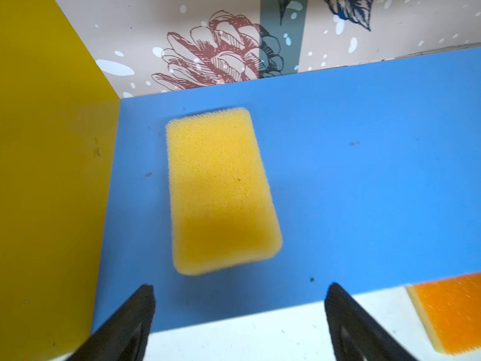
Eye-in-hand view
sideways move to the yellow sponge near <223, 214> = Left: 1.0 centimetres.
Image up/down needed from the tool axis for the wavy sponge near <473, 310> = Down.
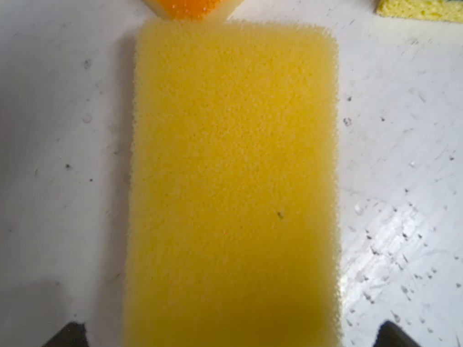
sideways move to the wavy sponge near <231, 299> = Right: 0.1 centimetres.
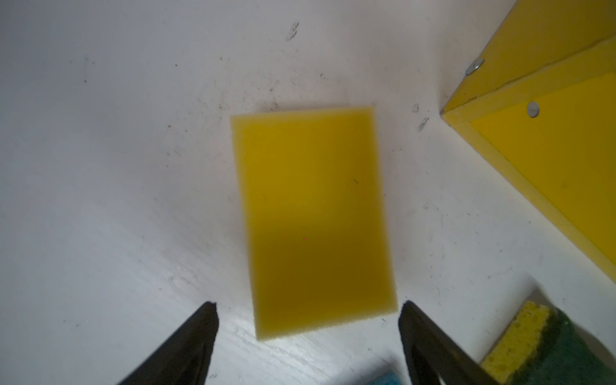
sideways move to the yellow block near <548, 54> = Right: 10.0 centimetres.
